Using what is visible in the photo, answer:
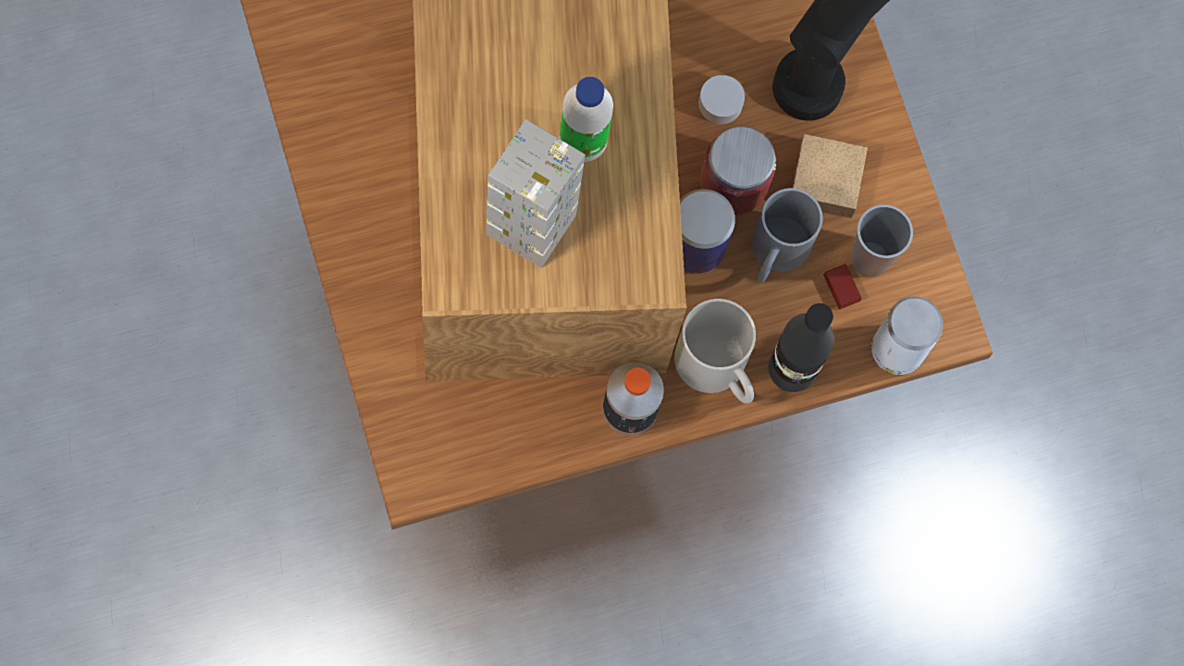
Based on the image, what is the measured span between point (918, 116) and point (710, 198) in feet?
3.033

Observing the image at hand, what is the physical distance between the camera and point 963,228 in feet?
12.112

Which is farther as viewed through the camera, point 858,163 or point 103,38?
point 103,38

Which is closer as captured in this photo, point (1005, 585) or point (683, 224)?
point (683, 224)

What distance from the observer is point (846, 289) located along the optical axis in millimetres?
2979

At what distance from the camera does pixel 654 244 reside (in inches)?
106.28

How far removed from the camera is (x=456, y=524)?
3.530 m

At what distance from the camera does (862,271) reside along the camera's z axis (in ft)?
9.795

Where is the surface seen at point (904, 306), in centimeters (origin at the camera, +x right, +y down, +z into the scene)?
(36.6, -3.1, 286.5)

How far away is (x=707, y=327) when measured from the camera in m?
2.969

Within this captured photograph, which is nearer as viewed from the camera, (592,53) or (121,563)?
(592,53)

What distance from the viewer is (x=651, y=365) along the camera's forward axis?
9.569 ft

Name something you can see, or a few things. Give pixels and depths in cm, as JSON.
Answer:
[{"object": "box", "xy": [534, 192], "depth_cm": 249.7}, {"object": "can", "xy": [906, 335], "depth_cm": 285.6}]

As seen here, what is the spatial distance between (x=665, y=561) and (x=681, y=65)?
814mm

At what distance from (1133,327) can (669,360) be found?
1054 mm

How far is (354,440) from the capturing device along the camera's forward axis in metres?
3.555

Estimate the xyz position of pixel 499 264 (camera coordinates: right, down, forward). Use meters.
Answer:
(-0.101, -0.076, 2.684)

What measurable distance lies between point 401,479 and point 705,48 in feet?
2.190
